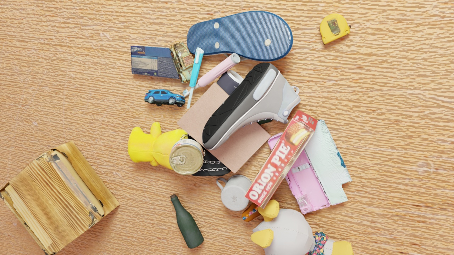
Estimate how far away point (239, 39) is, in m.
0.78
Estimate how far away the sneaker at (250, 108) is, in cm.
80.3
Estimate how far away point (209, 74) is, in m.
0.84
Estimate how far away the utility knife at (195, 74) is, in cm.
86.2
